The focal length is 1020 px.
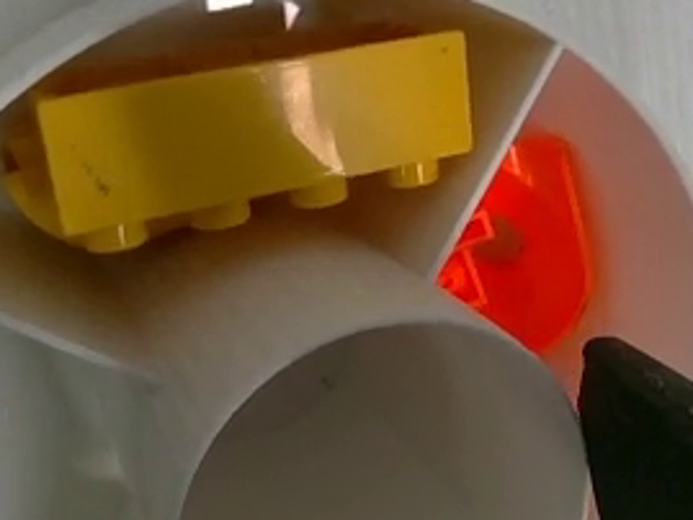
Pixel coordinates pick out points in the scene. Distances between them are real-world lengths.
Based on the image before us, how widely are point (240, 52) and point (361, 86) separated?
0.018 metres

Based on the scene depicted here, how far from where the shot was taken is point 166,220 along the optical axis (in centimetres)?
14.8

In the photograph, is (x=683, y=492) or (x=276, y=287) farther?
(x=276, y=287)

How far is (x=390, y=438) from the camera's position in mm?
174

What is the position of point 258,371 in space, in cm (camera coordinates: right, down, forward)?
(-1.1, 1.4, 12.6)

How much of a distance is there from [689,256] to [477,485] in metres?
0.056

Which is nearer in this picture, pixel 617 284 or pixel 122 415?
pixel 122 415

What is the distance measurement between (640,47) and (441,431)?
14.8 centimetres

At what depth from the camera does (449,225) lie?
0.524ft

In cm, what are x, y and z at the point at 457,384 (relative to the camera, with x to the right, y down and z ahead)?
(1.7, 1.9, 15.7)

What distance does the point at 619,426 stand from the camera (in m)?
0.131

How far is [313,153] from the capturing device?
0.492 ft

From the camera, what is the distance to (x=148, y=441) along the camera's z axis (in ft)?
0.446

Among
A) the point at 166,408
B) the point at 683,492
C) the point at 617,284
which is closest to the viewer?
the point at 683,492

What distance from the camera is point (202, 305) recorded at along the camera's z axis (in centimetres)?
14.5

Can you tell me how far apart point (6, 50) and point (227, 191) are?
0.095 metres

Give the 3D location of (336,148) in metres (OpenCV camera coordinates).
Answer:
(-0.002, -0.017, 0.151)

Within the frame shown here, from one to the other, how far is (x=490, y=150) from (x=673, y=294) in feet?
0.158

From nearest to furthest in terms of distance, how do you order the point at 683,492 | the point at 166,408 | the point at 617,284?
the point at 683,492
the point at 166,408
the point at 617,284

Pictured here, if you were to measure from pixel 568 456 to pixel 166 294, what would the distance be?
0.207ft

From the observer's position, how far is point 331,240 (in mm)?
158

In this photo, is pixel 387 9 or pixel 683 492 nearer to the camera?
pixel 683 492

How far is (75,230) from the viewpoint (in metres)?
0.141
